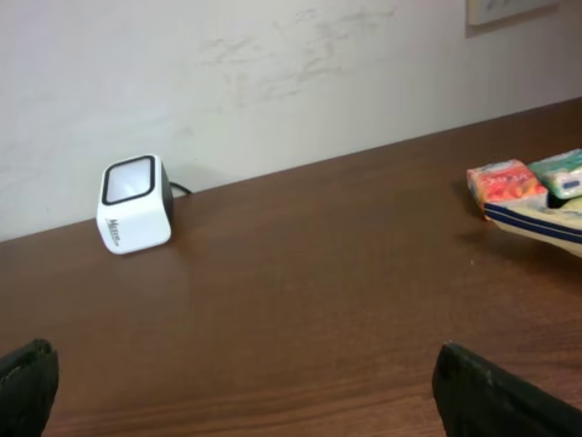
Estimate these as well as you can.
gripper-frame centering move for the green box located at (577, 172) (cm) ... right: 29, down: 4
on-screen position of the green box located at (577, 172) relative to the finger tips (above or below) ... above
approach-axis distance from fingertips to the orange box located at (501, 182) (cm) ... 30
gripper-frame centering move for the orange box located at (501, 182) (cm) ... right: 26, down: 6
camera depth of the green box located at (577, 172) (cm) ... 34
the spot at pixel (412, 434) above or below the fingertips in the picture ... below
